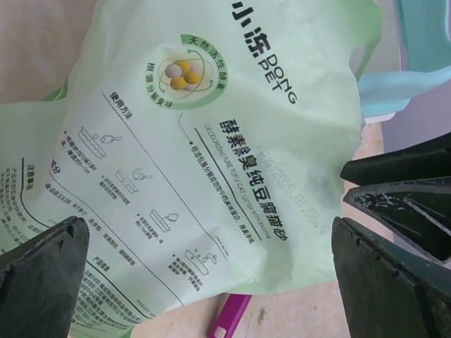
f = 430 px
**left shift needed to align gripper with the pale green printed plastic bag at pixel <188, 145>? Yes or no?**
yes

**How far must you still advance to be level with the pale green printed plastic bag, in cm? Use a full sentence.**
In the pointing direction, the distance still to close between the jaws and the pale green printed plastic bag is 10.3 centimetres.

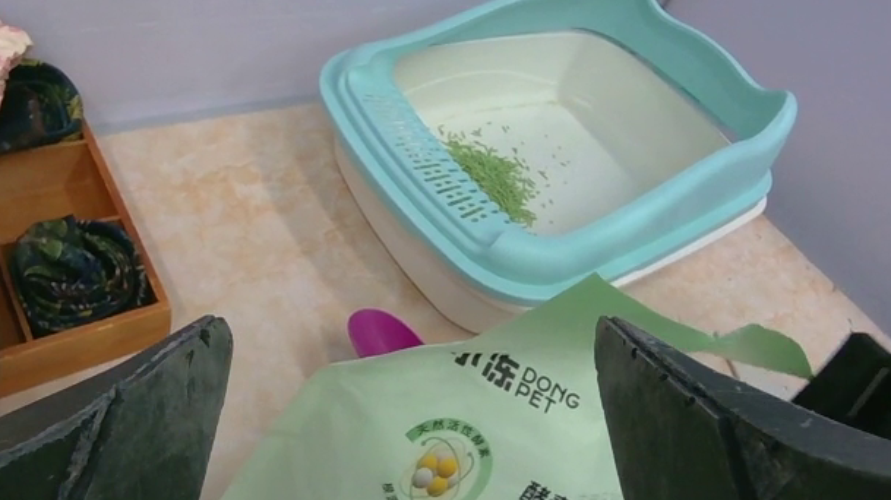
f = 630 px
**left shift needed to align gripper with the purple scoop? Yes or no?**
yes

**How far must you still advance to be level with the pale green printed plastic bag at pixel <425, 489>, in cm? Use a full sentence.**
In the pointing direction, the distance still to close between the jaws and the pale green printed plastic bag is 1.2 centimetres.

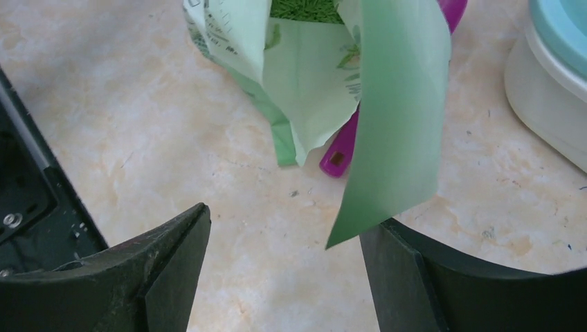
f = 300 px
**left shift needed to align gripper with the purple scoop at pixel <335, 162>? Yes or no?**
no

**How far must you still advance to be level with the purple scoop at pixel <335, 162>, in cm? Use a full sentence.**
In the pointing direction, the distance still to close between the jaws and the purple scoop at pixel <335, 162> is 10.0 centimetres.

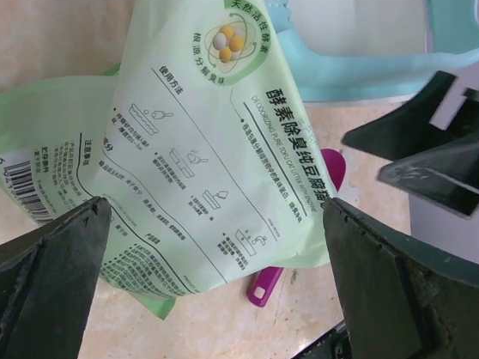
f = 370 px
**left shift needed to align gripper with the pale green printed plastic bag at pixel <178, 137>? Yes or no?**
yes

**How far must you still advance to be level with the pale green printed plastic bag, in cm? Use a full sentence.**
In the pointing direction, the distance still to close between the jaws and the pale green printed plastic bag is 7.2 centimetres.

